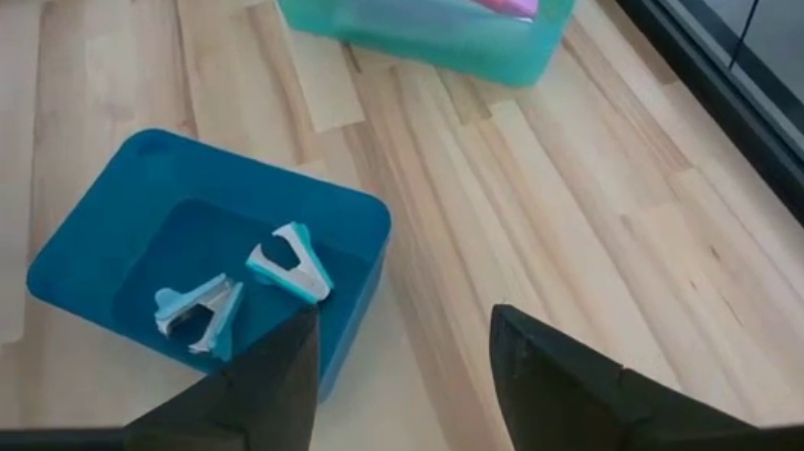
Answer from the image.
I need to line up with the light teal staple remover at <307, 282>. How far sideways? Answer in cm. 4.6 cm to the left
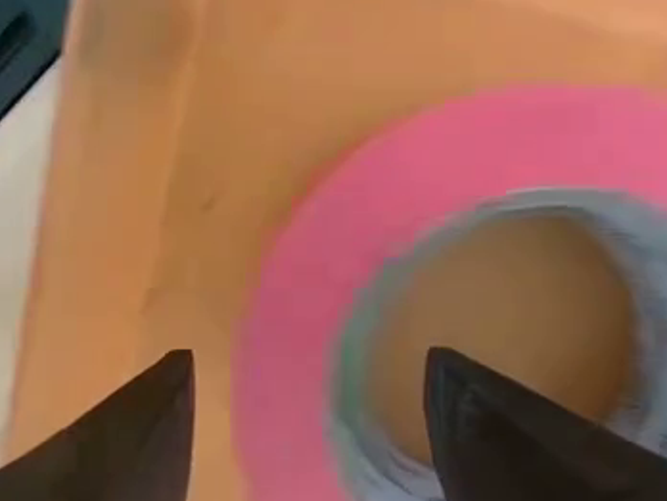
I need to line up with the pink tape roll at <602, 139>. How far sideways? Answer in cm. 4.7 cm to the right
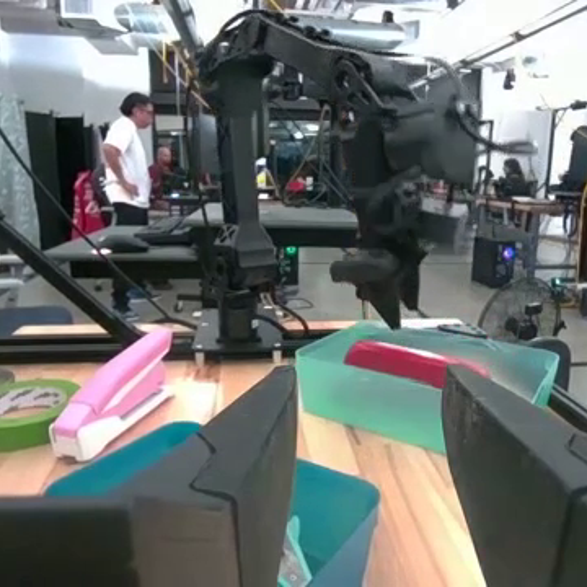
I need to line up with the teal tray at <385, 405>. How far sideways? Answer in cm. 5.0 cm to the right
